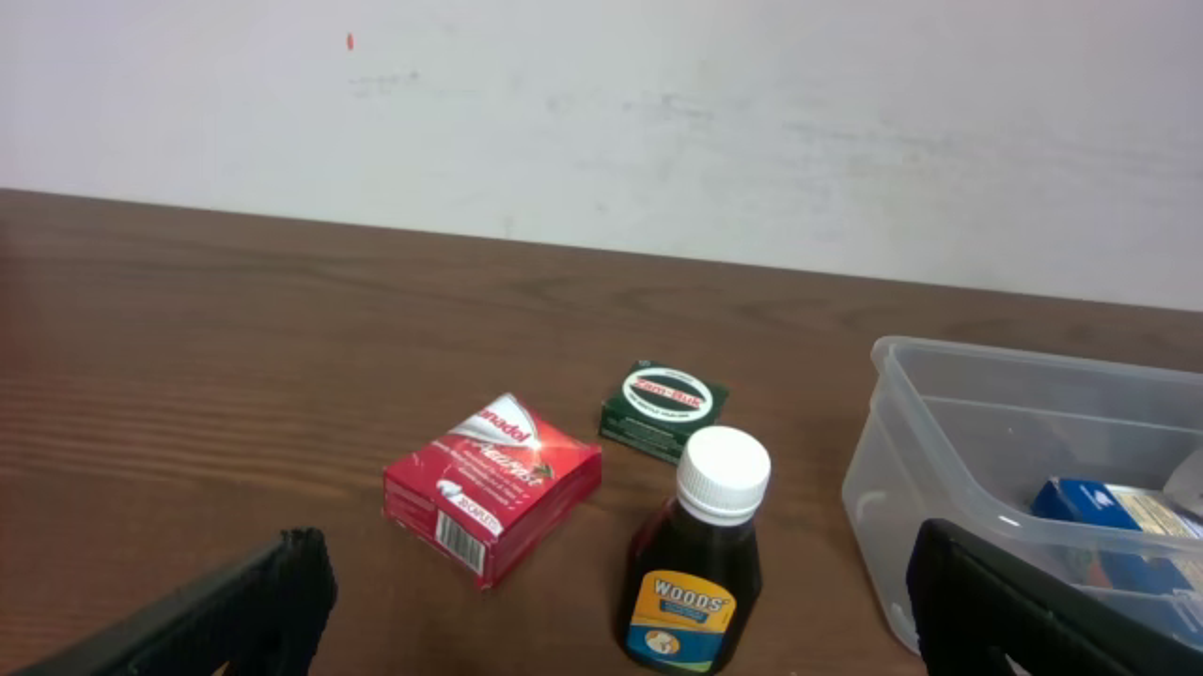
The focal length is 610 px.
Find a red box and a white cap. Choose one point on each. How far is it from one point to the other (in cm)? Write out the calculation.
Red box: at (482, 491), depth ≈ 28.1 cm
White cap: at (724, 466), depth ≈ 20.4 cm
Gap across the image ≈ 10.0 cm
Depth gap = 28.1 - 20.4 = 7.7 cm
Total distance = √(gap across the image² + depth gap²) = √(10.0² + 7.7²) = 12.6 cm
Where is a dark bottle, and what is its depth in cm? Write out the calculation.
Location: (690, 588)
Edge pixels: (634, 538), (757, 562)
Span in the image = √((757 - 634)² + (562 - 538)²) = 125 px
Real span ≈ 4.8 cm
Depth = focal length · real span / span in the image = 610 · 4.8 / 125 = 23.4 cm
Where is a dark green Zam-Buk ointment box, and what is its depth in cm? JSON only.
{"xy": [666, 402], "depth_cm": 37.2}
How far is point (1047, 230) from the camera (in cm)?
60.8
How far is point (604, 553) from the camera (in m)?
0.304
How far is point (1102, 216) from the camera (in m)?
0.601
